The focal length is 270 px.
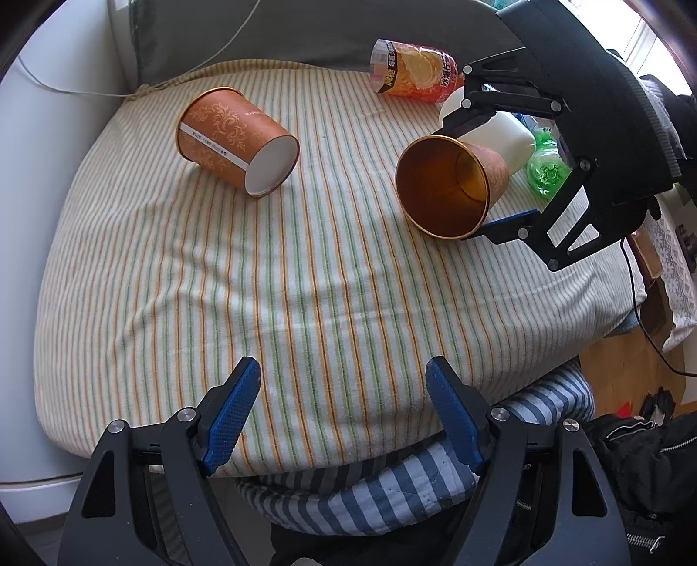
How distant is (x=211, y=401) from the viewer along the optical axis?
0.259 feet

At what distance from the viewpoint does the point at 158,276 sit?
0.158 m

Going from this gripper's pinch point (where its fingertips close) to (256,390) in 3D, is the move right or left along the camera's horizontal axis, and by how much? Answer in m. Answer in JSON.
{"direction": "left", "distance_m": 0.038}

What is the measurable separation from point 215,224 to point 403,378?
0.550ft

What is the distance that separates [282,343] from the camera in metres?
0.154

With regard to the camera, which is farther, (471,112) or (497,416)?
(471,112)

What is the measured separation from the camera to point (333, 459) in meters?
0.139

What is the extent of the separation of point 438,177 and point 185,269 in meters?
0.204

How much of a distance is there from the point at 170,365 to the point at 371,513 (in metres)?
0.179

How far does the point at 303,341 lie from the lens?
15.6cm

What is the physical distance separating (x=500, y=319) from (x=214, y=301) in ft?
0.664

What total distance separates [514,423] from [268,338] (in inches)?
5.26

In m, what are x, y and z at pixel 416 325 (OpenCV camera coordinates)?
(0.048, 0.024, 0.170)

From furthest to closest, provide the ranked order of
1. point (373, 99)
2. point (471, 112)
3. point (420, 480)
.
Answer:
point (373, 99) → point (420, 480) → point (471, 112)

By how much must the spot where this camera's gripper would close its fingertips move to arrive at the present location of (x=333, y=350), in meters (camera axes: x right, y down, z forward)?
(-0.006, 0.001, 0.026)

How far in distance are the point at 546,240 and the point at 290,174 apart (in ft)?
0.658

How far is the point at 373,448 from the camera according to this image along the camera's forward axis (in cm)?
15.0

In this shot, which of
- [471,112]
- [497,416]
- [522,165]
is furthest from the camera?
[522,165]

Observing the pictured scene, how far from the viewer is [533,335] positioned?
17.5cm

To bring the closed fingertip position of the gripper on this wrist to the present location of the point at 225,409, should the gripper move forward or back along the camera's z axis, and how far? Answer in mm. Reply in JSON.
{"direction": "back", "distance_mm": 54}

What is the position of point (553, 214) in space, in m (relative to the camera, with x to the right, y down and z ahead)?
(0.126, -0.045, 0.120)

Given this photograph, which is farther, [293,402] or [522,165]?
[522,165]

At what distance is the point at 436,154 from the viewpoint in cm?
17.8

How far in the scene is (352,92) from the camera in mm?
281

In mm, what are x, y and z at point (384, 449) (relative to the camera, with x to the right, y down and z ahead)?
(27, 106, 154)

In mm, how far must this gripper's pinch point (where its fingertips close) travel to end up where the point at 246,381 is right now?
50

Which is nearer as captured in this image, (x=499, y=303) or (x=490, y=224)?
(x=490, y=224)
